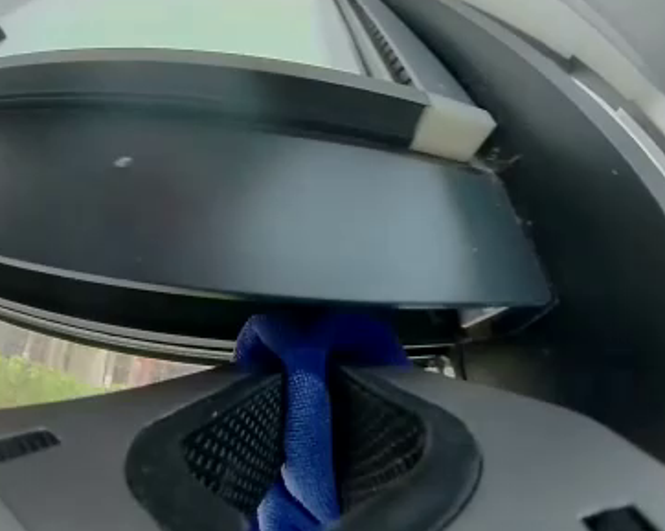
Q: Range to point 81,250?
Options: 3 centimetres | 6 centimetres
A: 6 centimetres
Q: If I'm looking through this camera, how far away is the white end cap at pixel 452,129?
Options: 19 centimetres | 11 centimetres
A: 11 centimetres
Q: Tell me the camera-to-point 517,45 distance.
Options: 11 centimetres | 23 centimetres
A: 11 centimetres
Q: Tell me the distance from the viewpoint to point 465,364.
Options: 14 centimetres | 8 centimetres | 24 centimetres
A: 14 centimetres
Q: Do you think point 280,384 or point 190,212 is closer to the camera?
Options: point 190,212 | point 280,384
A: point 190,212
